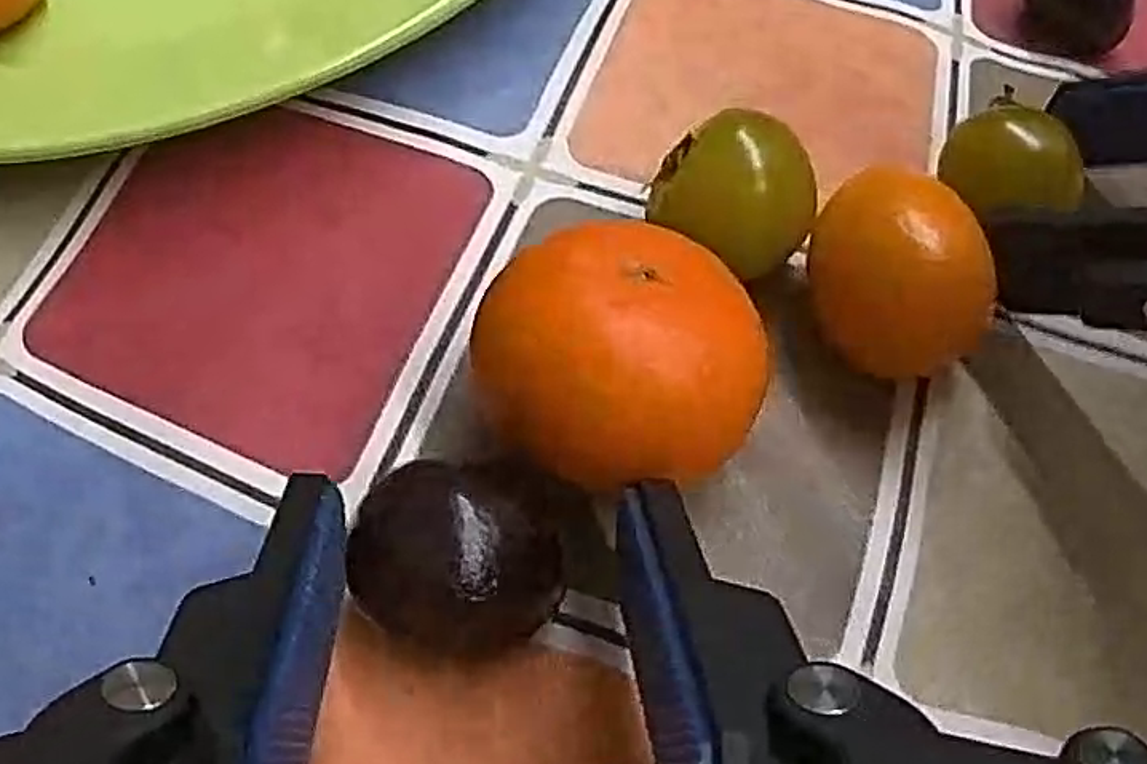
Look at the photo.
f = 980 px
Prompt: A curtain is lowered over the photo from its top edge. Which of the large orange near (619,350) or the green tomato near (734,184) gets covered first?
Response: The green tomato.

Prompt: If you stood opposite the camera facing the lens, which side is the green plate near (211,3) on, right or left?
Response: Right.

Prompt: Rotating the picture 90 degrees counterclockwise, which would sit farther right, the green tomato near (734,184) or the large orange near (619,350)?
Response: The large orange.

